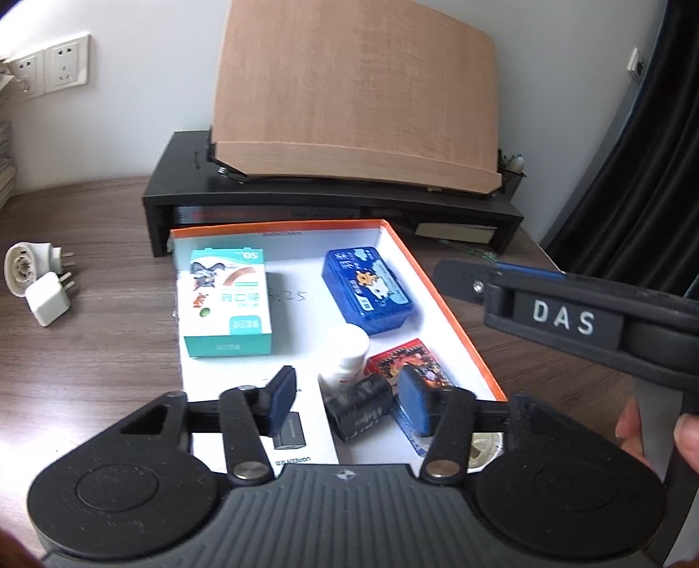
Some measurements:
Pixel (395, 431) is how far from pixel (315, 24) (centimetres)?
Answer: roughly 42.8 cm
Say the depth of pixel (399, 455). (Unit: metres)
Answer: Estimated at 0.227 m.
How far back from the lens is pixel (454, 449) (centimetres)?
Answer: 6.7 cm from the camera.
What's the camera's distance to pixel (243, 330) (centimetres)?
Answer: Maybe 23.7 cm.
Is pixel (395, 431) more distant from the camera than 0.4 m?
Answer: no
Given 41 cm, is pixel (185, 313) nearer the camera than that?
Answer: yes
